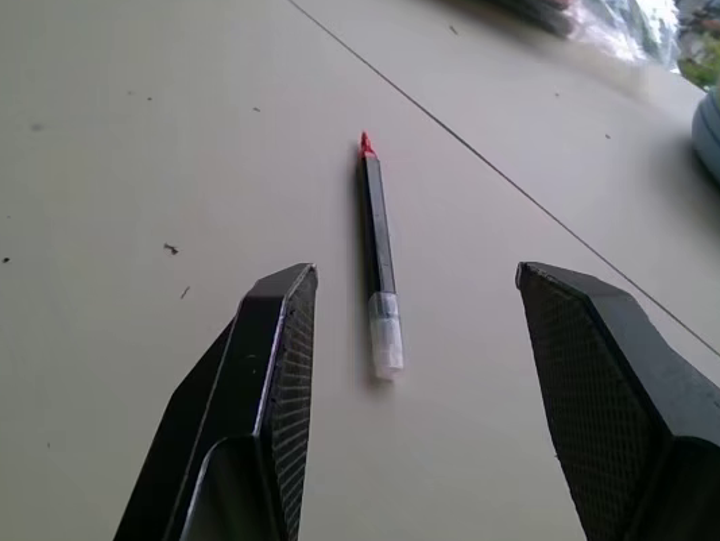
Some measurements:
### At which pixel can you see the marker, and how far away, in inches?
(378,259), 8.4 inches

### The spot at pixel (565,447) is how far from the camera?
3.3 inches.

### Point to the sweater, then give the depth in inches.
I can't find the sweater in this picture.

